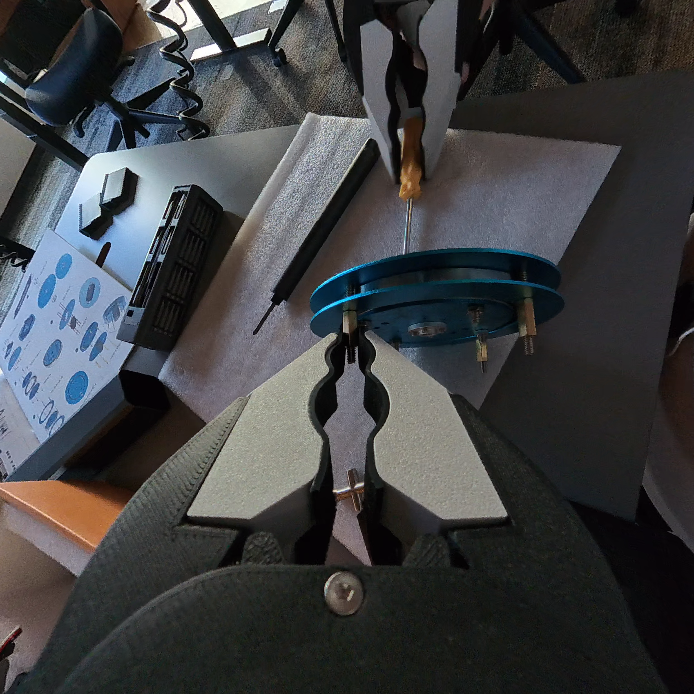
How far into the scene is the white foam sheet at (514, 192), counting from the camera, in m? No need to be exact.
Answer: 0.24 m.
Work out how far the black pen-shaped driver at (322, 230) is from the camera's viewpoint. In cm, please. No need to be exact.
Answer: 29 cm.
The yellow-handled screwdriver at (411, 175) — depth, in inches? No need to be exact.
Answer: 10 in.
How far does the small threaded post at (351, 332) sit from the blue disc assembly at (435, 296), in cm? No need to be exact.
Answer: 4 cm.
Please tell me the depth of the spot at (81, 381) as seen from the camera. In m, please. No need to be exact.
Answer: 0.39 m.
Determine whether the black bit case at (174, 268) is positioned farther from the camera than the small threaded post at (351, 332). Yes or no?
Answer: Yes.
